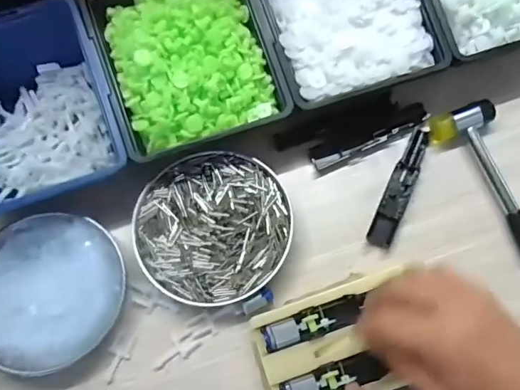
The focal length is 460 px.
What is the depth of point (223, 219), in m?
0.391
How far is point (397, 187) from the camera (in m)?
0.421
